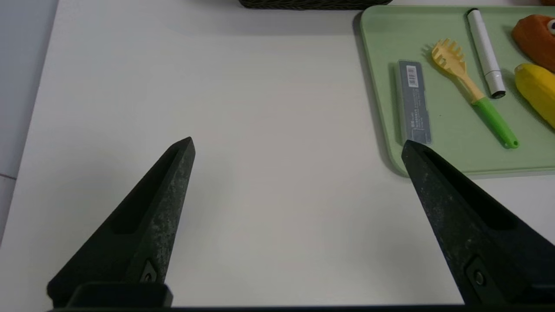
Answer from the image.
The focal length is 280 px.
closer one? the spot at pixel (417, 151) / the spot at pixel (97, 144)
That's the spot at pixel (417, 151).
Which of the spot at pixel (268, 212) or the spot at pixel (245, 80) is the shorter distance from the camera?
Closer: the spot at pixel (268, 212)
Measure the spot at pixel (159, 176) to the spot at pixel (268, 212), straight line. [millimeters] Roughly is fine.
approx 226 millimeters
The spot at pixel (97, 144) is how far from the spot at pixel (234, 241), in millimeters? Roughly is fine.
About 197 millimeters apart.
